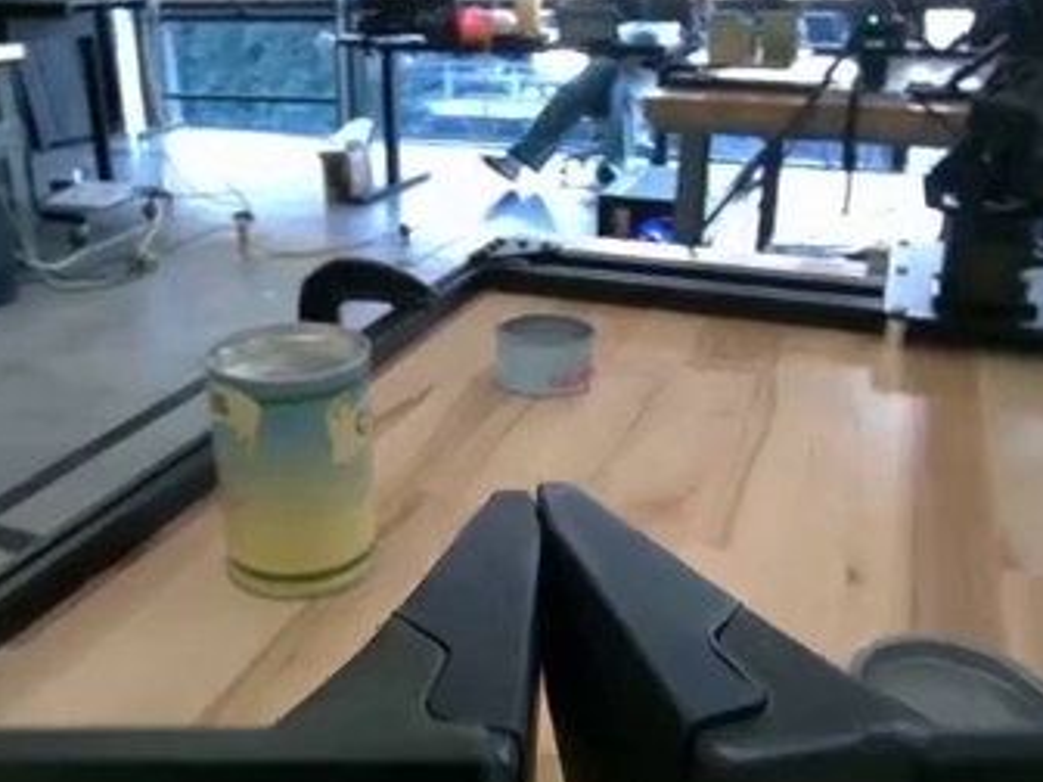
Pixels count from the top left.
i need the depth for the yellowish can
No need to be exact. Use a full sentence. As far as I can tell, the yellowish can is 40 cm from the camera.
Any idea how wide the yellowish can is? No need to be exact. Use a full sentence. To grasp the yellowish can, the gripper must open about 6 cm.
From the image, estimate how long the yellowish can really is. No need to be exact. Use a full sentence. In real life, the yellowish can is about 11 cm long.
